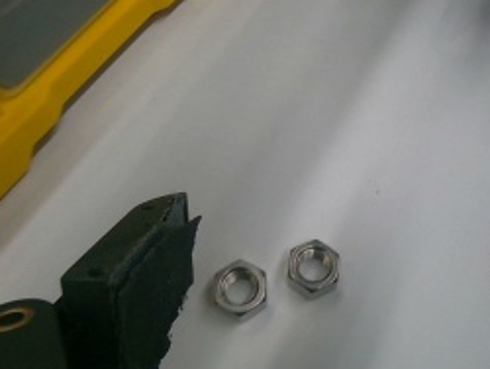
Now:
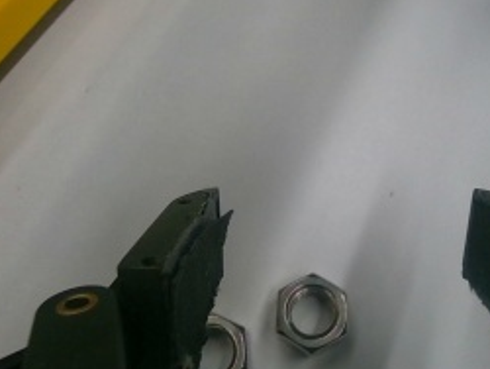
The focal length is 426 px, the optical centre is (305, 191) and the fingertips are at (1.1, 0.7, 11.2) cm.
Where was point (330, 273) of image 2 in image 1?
[329, 240]
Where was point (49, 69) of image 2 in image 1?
[126, 82]
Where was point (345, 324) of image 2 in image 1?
[337, 275]
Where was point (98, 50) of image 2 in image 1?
[163, 69]
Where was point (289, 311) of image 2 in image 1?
[297, 264]
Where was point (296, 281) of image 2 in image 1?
[304, 244]
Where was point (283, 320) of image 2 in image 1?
[292, 270]
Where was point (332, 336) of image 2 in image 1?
[327, 282]
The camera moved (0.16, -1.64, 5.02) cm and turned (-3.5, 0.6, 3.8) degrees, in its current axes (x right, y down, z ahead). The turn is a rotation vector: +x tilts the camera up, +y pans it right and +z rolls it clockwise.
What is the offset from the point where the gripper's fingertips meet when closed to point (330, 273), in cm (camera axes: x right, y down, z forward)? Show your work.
Same point in image 1: (329, 240)
Lens distortion: small
With the camera's turn undone = (329, 240) rotated by (3.5, -0.6, -3.8) degrees = (327, 212)
Parallax in y = 212 - 273 = -61 px
Pixels from centre = 212 - 191 = 21 px
Depth = (focal length × move down - pixels from centre × move ahead) / parallax = (426 × (-1.64) - 21 × 5.02) / (-61) = (-698.64 - 105.42) / (-61) = -804.06 / (-61) = 13.2 cm
Right of the camera = (x - centre x) × depth / focal length = (330 - 305) × 13.2 / 426 = 0.8 cm
Down from the camera = (y - centre y) × depth / focal length = (273 - 191) × 13.2 / 426 = 2.5 cm
Offset = (right, down, depth) - fingertips = (0.8, 2.5, 13.2) - (1.1, 0.7, 11.2) = (-0.3, 1.8, 2.0) cm
If I closed now, would that point be between the fingertips? no
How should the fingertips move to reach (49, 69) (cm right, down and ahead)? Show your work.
Same point in image 1: (126, 82)
Lens distortion: small
With the camera's turn undone = (126, 82) rotated by (3.5, -0.6, -3.8) degrees = (110, 66)
Parallax in x = 110 - 49 = 61 px
Pixels from centre = 110 - 305 = -195 px
Depth = (focal length × move right - pixels from centre × move ahead) / parallax = (426 × 0.16 - (-195) × 5.02) / 61 = (68.16 - (-978.9)) / 61 = 1047.06 / 61 = 17.2 cm
Right of the camera = (x - centre x) × depth / focal length = (49 - 305) × 17.2 / 426 = -10.3 cm
Down from the camera = (y - centre y) × depth / focal length = (69 - 191) × 17.2 / 426 = -4.9 cm
Offset = (right, down, depth) - fingertips = (-10.3, -4.9, 17.2) - (1.1, 0.7, 11.2) = (-11.4, -5.6, 6.0) cm
If I closed now, would that point be between the fingertips? no
